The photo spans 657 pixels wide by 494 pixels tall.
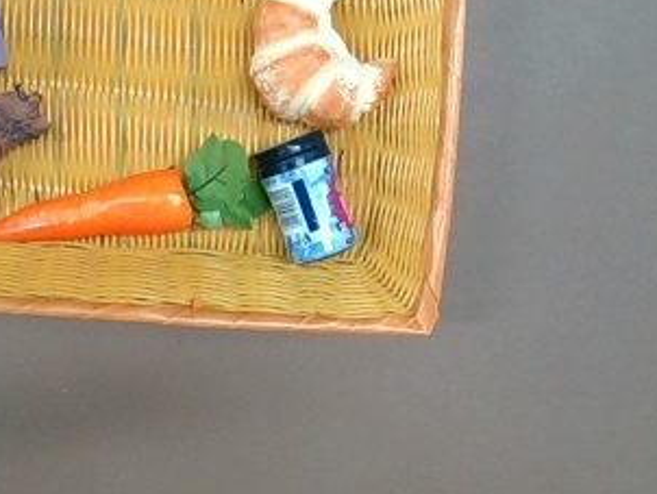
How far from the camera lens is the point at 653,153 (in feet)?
2.009

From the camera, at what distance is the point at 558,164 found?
604 millimetres

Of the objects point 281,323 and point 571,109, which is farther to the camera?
point 571,109

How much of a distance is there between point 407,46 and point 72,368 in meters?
0.313

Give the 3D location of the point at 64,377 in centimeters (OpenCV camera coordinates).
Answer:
(-18.7, 9.2, 57.4)

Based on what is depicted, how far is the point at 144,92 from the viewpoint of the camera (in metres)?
0.561

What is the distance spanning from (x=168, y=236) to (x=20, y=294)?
108 millimetres

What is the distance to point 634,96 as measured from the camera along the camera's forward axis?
605 mm

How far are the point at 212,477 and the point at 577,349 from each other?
277mm

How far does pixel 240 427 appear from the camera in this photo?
1.955ft

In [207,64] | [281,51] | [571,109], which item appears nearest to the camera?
[281,51]

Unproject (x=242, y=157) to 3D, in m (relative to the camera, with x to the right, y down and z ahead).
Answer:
(-0.055, -0.056, 0.535)

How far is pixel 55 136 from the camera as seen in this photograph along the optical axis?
1.824 feet

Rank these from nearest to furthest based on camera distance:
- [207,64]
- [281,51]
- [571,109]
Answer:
[281,51], [207,64], [571,109]

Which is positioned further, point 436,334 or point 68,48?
point 436,334

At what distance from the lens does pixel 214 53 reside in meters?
0.564

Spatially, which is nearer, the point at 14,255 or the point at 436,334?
the point at 14,255

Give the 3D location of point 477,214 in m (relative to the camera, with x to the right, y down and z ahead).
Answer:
(0.101, -0.022, 0.601)

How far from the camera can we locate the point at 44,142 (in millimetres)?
556

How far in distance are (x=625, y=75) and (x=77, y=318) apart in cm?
41.0

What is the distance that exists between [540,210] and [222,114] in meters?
0.229

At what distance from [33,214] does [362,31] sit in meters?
0.249

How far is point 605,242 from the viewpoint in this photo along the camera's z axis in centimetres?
61.6
